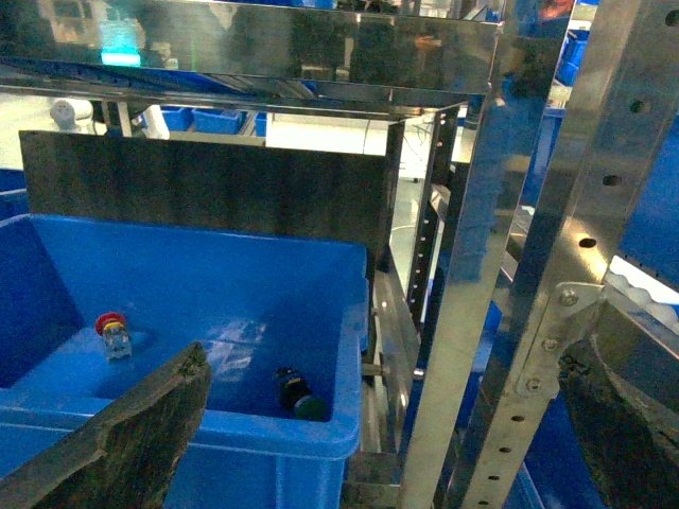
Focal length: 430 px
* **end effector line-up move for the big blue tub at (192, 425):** left: 4.2 centimeters, then down: 0.5 centimeters
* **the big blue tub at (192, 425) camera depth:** 9.1 centimeters
